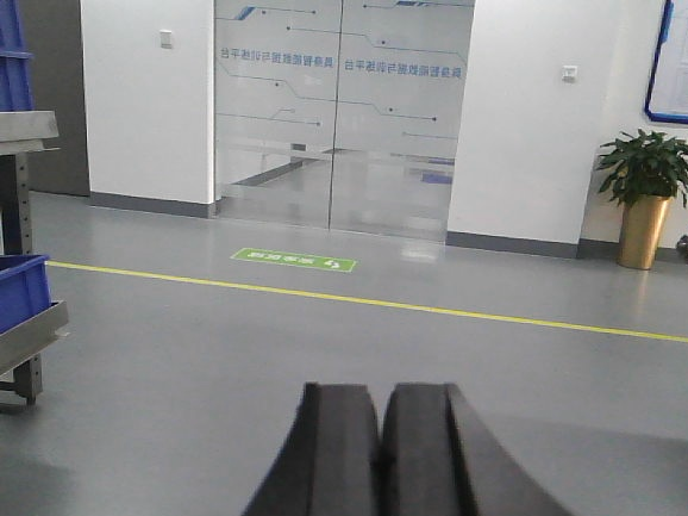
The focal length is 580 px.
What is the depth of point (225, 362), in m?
2.215
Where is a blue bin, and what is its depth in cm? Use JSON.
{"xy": [25, 292], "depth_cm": 155.7}
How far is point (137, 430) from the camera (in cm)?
175.3
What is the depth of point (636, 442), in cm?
190.9
